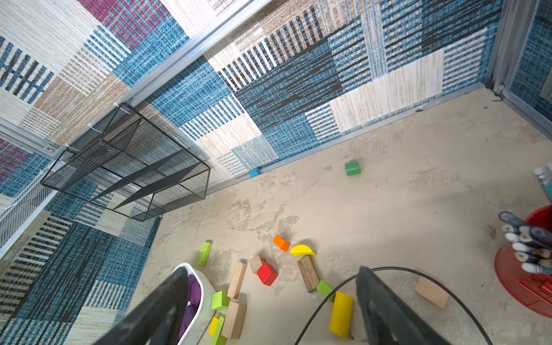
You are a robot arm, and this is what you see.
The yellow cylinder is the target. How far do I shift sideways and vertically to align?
right: 115mm, then down: 257mm

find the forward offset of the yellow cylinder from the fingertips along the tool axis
roughly 131mm

